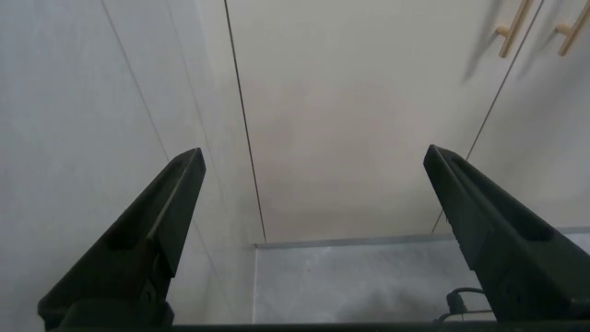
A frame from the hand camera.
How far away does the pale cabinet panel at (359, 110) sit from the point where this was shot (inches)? 20.0 inches.
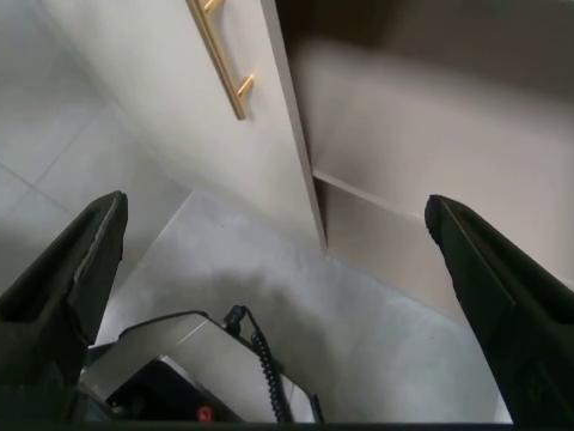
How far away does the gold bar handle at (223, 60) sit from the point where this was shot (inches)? 10.7 inches.
